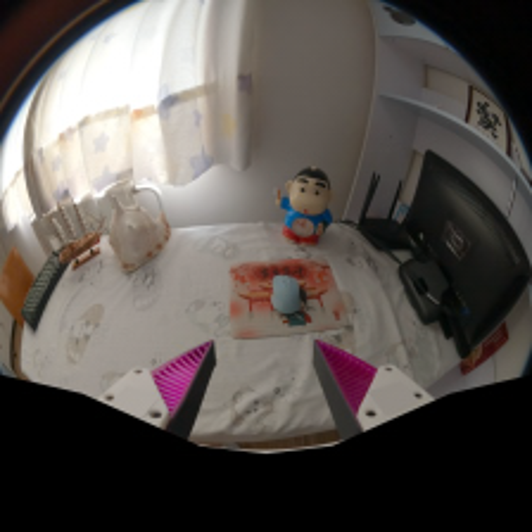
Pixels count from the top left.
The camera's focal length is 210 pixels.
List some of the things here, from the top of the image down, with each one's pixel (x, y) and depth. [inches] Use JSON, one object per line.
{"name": "cartoon boy figurine", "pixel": [307, 200], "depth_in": 19.0}
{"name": "black wireless router", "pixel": [385, 233], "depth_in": 25.0}
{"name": "white ceramic pitcher", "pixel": [136, 238], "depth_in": 17.8}
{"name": "light blue computer mouse", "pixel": [286, 298], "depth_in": 17.1}
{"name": "red printed placemat", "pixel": [252, 317], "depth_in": 17.2}

